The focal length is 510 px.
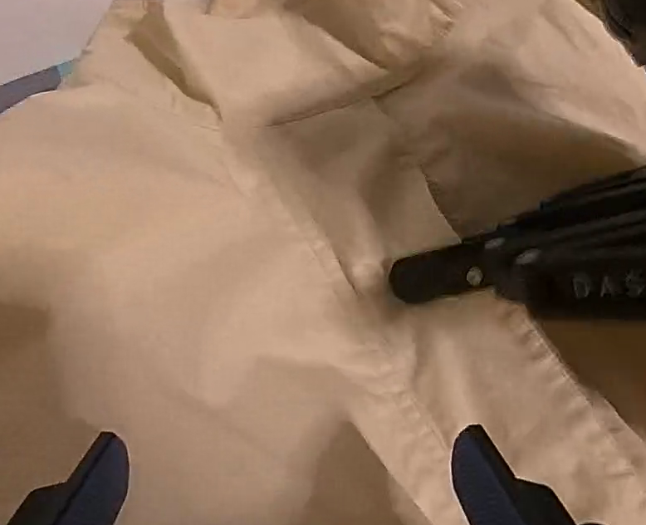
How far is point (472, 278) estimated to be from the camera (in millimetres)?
166

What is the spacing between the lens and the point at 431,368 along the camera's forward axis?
0.546 ft

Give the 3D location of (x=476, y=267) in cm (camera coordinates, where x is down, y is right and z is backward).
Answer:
(0.1, 5.1, -16.5)

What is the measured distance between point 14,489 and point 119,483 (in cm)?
3.6

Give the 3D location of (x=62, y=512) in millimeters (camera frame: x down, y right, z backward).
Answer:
(45, -47, -75)

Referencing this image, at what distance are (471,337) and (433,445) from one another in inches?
1.63

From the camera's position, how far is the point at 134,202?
0.516ft

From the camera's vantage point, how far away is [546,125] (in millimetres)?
199

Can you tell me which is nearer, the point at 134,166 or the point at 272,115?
the point at 134,166

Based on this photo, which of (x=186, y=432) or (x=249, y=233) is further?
(x=249, y=233)

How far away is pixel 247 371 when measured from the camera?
149mm

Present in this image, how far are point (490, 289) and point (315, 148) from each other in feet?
0.29

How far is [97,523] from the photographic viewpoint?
87mm

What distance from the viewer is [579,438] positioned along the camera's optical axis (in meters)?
0.15

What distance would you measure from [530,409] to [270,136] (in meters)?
0.14

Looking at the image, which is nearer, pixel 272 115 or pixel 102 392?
pixel 102 392

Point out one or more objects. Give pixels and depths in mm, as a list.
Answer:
- large cream shirt [137, 314]: 143 mm

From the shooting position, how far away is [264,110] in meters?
0.20
